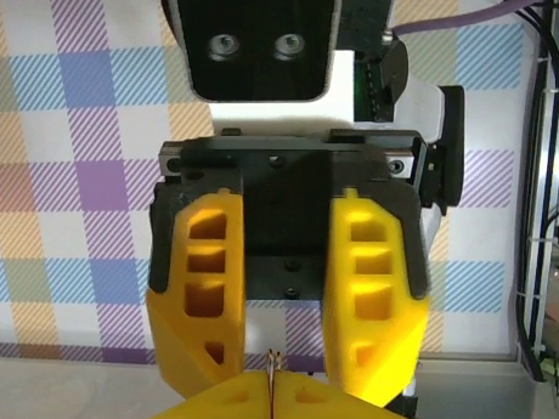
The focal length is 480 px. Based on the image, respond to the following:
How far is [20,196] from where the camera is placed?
0.83 metres

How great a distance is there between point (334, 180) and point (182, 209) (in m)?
0.05

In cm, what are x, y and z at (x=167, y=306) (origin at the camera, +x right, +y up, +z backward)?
(-2.9, -2.5, -12.3)

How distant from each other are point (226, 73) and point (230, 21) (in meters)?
0.02

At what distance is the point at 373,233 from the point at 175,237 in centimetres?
6.0

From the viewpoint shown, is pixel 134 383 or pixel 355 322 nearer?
pixel 355 322

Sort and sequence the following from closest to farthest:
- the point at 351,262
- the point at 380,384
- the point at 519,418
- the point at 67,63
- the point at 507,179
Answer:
1. the point at 380,384
2. the point at 351,262
3. the point at 519,418
4. the point at 507,179
5. the point at 67,63

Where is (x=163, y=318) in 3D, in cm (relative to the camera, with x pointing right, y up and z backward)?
(-3.0, -2.8, -12.0)

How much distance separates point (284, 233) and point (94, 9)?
0.70 metres

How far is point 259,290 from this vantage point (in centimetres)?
18.7

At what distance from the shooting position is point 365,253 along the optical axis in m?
0.14

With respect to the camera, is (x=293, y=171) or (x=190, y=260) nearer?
(x=190, y=260)

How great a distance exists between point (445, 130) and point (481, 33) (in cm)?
27.6

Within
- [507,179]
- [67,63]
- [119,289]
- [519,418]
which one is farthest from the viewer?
[119,289]

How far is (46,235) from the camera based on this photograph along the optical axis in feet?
2.77

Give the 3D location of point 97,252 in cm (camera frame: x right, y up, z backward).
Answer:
(-32.4, -7.6, -84.0)

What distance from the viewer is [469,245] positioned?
0.75 meters

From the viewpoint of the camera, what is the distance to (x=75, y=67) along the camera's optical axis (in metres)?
0.76

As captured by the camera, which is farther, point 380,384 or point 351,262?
point 351,262

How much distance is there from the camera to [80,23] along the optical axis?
0.74 meters

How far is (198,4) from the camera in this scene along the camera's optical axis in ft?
0.40

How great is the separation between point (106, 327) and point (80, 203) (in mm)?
237

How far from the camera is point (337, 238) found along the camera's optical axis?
0.460ft
